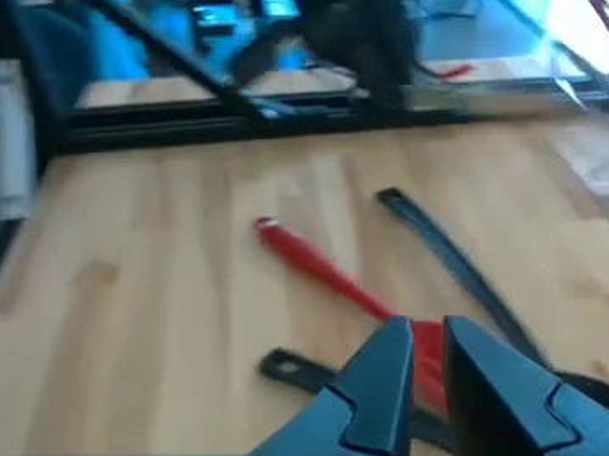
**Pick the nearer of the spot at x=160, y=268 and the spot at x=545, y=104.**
The spot at x=160, y=268 is the nearer one.

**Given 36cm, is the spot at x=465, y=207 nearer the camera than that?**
No.

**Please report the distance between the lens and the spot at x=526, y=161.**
57.6cm from the camera.

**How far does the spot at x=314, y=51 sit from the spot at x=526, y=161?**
Around 31.5cm, point to point.

